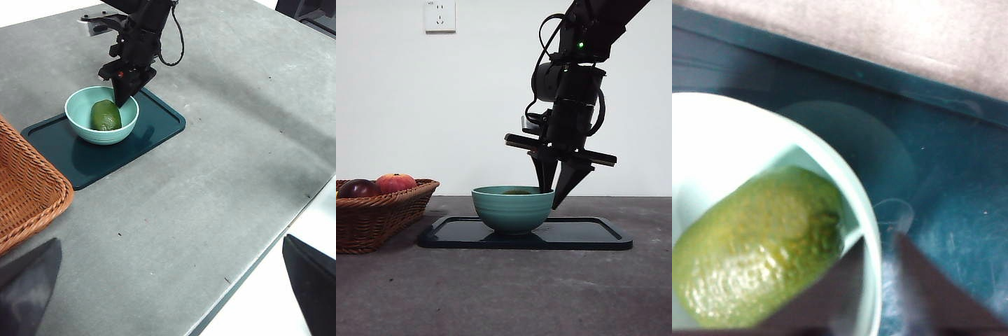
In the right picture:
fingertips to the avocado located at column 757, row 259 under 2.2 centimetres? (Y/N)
N
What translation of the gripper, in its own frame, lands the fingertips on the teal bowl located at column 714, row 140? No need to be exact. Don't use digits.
Seven centimetres left, three centimetres up, three centimetres forward
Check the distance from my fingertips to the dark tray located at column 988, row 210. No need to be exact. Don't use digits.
Five centimetres
